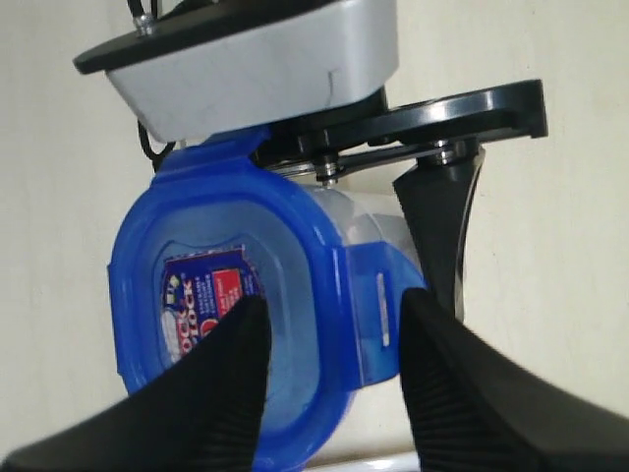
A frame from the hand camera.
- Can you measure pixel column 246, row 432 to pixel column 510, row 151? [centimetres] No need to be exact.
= 26
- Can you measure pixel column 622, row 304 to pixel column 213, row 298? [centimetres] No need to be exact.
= 28
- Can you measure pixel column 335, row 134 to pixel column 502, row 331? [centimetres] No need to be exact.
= 21
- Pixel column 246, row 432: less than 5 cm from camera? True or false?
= False.
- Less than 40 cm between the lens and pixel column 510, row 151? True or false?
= True.
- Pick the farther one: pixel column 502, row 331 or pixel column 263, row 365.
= pixel column 502, row 331
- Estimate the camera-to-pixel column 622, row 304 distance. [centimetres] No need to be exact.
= 30
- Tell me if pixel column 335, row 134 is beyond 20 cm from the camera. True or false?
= False.
